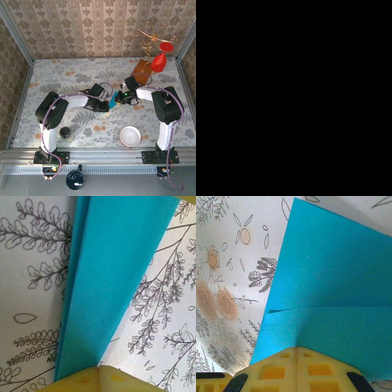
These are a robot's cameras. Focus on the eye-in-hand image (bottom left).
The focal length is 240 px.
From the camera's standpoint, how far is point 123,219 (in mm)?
84

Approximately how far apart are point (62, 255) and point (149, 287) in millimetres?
43

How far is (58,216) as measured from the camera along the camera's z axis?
71 mm

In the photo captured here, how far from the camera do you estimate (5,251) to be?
6.5 cm

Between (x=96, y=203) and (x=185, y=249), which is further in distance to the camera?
(x=185, y=249)

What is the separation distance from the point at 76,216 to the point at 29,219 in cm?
1.5

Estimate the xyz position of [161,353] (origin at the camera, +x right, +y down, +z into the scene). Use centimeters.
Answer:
(3.1, 3.0, 11.7)

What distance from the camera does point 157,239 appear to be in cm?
9.4

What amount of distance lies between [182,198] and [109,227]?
0.03 metres

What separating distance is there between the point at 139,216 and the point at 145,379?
0.248ft

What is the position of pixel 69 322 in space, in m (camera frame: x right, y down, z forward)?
(-0.010, 0.010, 0.081)

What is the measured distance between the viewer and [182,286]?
0.11m

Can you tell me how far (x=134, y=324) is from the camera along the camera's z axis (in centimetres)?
10.1

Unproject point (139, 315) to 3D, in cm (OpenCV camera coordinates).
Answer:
(1.8, 0.9, 10.2)

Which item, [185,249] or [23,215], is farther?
[185,249]

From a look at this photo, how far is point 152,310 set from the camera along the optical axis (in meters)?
0.11

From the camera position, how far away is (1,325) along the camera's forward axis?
0.07 m

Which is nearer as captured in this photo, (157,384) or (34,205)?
(34,205)

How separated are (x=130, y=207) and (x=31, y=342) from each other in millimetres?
58

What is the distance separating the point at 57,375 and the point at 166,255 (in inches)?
2.61

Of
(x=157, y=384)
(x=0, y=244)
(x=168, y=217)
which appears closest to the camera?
(x=0, y=244)

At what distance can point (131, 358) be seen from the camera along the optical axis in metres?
0.10

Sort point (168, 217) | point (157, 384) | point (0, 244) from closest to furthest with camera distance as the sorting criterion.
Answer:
point (0, 244)
point (168, 217)
point (157, 384)
